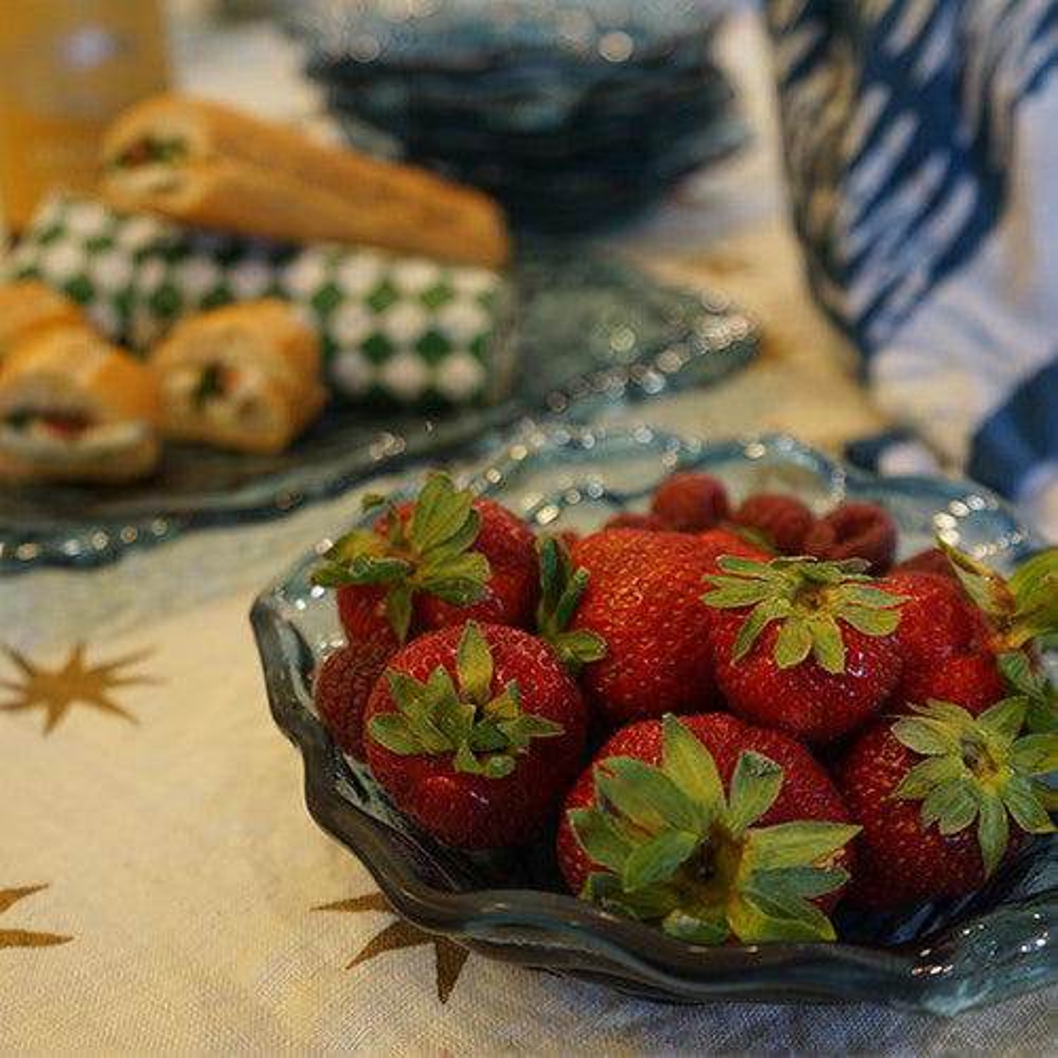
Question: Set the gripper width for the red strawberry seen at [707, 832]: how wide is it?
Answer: About 4 cm

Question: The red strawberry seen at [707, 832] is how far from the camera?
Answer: About 30 cm

